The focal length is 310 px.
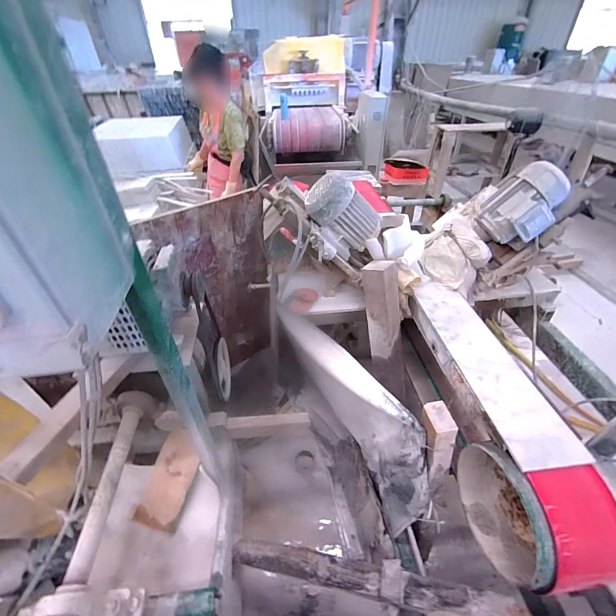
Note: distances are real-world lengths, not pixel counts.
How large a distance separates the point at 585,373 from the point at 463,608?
889 mm

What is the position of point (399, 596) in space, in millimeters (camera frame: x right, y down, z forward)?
(222, 699, 762)

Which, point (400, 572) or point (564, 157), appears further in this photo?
point (564, 157)

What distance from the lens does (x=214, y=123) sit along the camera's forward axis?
1.916 m

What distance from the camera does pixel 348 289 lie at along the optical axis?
3.796 ft

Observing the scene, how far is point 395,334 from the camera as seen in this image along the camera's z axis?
104.1cm

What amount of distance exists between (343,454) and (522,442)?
0.765m

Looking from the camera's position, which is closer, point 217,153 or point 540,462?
point 540,462

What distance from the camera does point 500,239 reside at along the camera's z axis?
3.416ft

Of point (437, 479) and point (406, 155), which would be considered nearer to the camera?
point (437, 479)

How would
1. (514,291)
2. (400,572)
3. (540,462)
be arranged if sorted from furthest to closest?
1. (514,291)
2. (400,572)
3. (540,462)

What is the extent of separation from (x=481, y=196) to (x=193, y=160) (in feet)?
6.243

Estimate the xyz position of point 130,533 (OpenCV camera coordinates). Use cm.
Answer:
(-46.7, 59.4, 82.9)

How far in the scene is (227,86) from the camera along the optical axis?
1.897 meters

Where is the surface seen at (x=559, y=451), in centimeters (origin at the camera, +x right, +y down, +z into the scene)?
(50.1, 28.7, 62.7)

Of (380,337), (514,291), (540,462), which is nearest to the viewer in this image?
(540,462)

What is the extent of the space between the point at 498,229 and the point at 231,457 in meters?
1.142

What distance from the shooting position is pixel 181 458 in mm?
895

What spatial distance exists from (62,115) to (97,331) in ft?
0.725

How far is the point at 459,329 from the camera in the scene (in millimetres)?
890

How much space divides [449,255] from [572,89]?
5.589 ft

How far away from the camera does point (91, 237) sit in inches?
13.79

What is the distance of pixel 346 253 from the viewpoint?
1022 millimetres
